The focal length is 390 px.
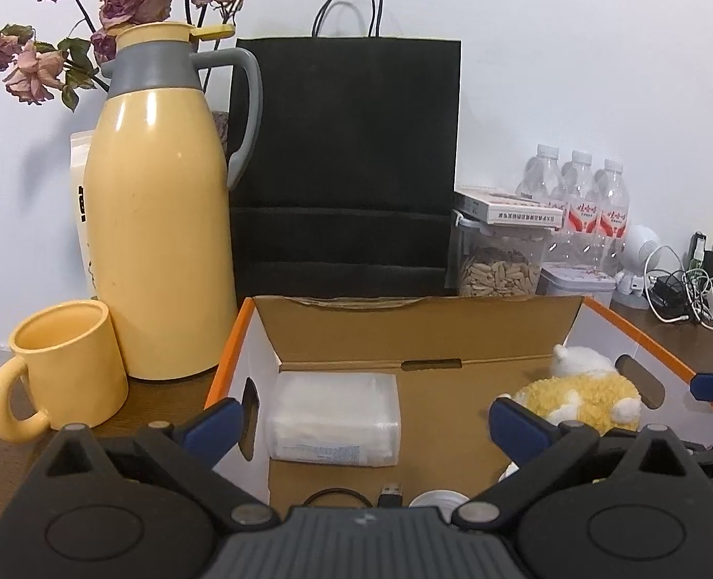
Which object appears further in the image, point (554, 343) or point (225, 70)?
point (225, 70)

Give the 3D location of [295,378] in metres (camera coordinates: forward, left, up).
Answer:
(0.256, 0.042, -0.060)

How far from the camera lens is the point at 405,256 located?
432 mm

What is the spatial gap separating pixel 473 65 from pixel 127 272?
49.3 centimetres

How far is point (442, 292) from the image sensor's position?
1.453 feet

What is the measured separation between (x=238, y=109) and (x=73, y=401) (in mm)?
330

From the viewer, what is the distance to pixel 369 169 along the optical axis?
404mm

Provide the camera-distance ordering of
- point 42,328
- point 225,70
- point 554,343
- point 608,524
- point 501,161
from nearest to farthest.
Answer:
1. point 608,524
2. point 42,328
3. point 554,343
4. point 225,70
5. point 501,161

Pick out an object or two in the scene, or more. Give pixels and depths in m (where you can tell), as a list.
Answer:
- black paper bag (347,166): 0.403 m
- open cardboard box (421,333): 0.339 m
- white ridged cap (439,499)
- black USB cable (363,496)
- yellow thermos jug (156,218): 0.269 m

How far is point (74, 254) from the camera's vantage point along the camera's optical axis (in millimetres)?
528

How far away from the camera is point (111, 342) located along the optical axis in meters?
0.264

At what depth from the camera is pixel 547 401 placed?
218 mm

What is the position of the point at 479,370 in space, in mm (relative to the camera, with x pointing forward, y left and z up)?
(342, -114, -75)

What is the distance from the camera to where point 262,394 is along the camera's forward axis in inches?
10.23

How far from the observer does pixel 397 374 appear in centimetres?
33.5

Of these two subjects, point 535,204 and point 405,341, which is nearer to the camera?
point 405,341

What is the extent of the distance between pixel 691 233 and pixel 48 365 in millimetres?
958

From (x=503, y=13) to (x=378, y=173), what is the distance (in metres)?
0.335
